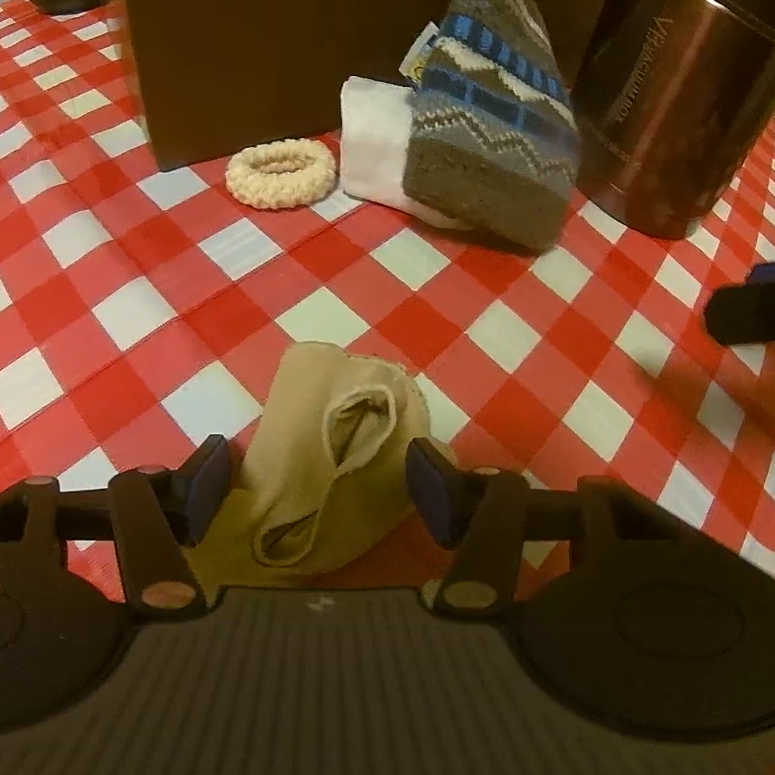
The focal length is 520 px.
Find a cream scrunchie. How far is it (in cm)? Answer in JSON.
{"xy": [280, 171], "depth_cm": 24.7}
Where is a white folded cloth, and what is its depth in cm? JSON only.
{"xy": [375, 134], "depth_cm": 22.5}
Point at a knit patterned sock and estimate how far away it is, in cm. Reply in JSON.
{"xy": [493, 113], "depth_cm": 20.3}
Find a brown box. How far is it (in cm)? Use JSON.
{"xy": [264, 36], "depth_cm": 20.7}
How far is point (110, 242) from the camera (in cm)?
21.9
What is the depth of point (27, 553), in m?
0.06
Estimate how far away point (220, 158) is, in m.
0.26
